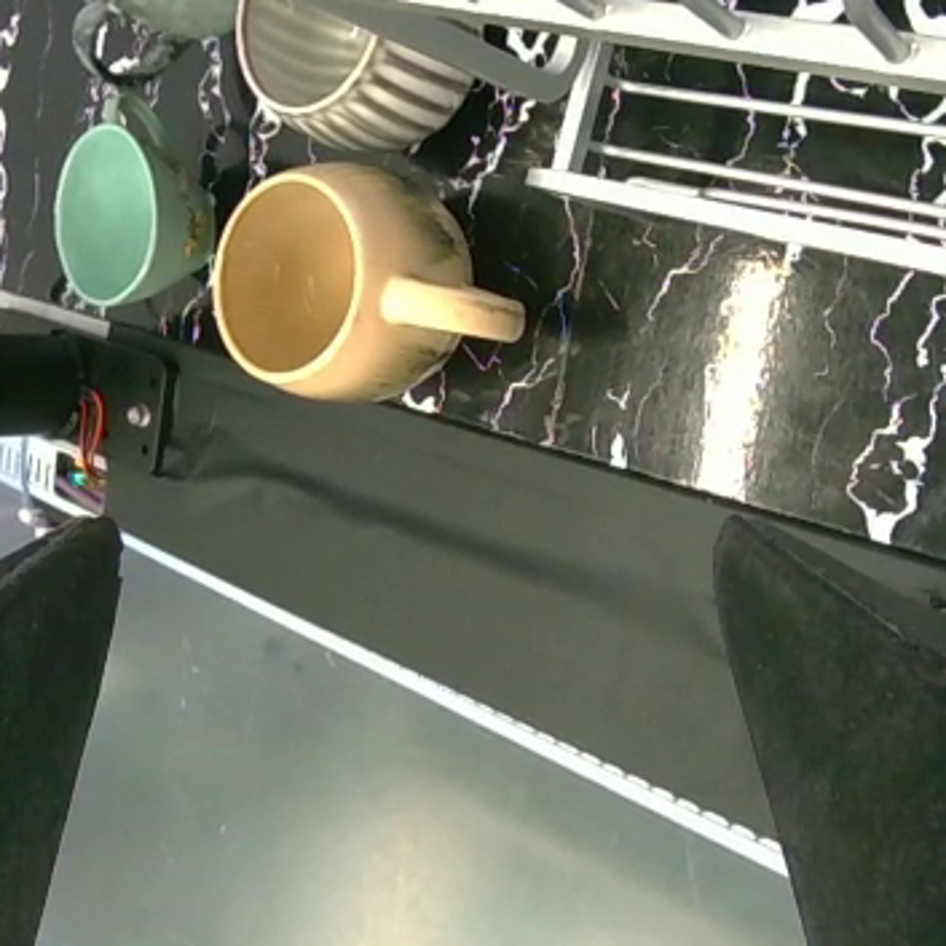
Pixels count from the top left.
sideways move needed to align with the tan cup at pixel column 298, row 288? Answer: 0.054 m left
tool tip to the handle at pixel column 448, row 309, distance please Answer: 0.247 m
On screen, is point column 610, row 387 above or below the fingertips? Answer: above
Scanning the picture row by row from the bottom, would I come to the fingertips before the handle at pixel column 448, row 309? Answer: yes
